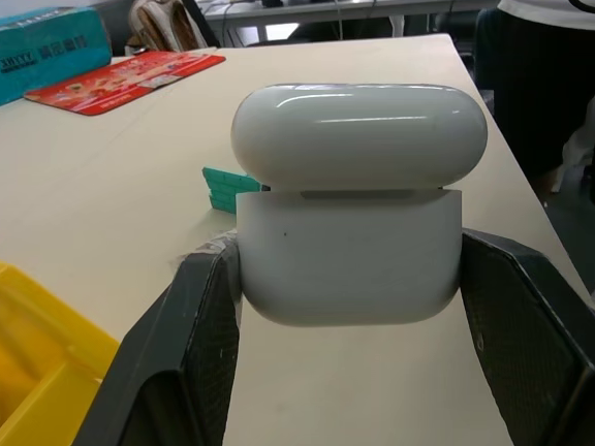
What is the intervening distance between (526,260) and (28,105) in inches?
30.39

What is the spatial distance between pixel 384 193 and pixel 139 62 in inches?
32.70

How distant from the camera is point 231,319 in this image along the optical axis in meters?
0.09

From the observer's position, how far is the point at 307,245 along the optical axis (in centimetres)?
8.7

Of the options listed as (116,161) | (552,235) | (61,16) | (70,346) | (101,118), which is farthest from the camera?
(61,16)

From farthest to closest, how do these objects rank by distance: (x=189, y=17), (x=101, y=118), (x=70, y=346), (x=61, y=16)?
(x=189, y=17) > (x=61, y=16) > (x=101, y=118) > (x=70, y=346)

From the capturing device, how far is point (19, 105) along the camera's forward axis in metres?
0.66

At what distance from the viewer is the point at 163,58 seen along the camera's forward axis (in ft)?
2.58

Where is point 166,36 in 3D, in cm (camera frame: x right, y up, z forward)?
(-32.8, 46.9, 101.1)

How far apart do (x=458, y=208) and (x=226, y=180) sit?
0.746 ft

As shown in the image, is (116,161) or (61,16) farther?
(61,16)

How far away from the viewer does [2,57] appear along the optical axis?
660 mm

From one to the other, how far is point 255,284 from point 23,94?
79.5 centimetres

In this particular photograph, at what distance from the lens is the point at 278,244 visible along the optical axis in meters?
0.09

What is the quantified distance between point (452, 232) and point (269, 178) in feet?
0.14

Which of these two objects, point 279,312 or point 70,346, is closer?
point 279,312

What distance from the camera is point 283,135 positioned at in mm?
78

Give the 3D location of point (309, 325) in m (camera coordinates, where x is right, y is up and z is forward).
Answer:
(0.003, -0.023, 0.091)

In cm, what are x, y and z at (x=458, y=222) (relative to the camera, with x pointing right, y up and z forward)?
(3.6, 0.0, 9.0)

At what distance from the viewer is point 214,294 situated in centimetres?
7.4

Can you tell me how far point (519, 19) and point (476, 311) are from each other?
35.42 inches

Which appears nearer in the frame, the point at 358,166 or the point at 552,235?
the point at 358,166

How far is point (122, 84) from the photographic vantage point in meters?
0.67
